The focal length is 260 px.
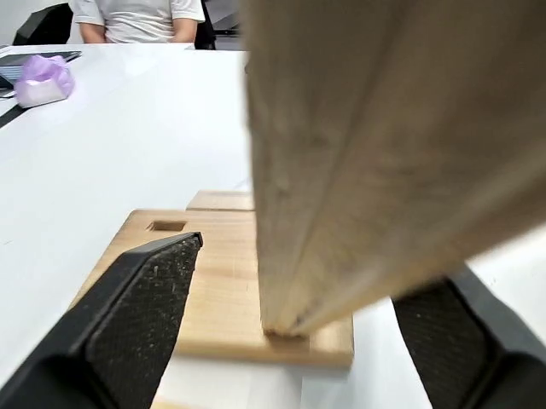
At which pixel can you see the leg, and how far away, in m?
[384, 153], 0.051 m

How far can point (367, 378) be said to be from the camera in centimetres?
18.6

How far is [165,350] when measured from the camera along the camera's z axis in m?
0.073

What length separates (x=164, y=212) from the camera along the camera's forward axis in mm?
281

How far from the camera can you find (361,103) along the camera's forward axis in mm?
47

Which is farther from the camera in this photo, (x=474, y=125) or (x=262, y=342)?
(x=262, y=342)

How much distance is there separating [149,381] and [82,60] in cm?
102.0

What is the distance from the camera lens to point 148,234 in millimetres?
262

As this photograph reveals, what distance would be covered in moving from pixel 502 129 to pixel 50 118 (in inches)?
27.82

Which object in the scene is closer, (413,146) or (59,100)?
(413,146)

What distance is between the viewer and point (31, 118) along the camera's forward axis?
0.520 m

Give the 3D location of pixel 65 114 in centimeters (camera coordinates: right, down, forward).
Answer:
(-43.5, -21.4, 51.7)

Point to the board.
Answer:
(214, 273)

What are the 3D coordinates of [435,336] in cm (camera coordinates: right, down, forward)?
(3.8, 2.8, 6.4)

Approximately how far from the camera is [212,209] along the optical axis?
28.4 cm

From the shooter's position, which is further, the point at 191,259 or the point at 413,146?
the point at 191,259

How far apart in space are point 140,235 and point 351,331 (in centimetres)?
21.7

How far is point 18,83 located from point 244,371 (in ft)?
2.434

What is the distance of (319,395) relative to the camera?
181 mm
